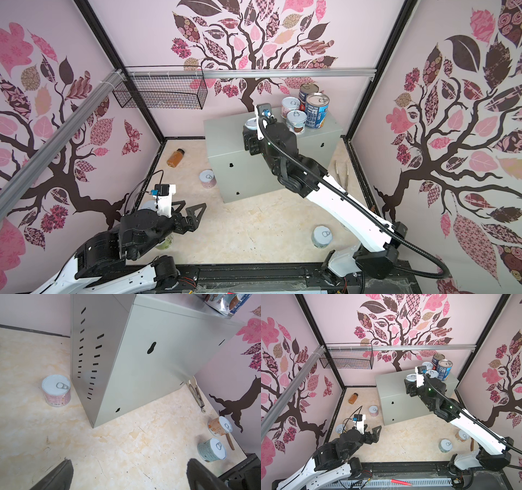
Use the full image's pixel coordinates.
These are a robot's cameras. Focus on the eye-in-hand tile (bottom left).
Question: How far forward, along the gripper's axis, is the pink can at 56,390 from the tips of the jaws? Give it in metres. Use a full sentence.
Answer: The pink can at 56,390 lies ahead of the gripper tips, along the gripper axis, by 0.266 m.

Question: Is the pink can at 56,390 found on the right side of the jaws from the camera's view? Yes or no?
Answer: no

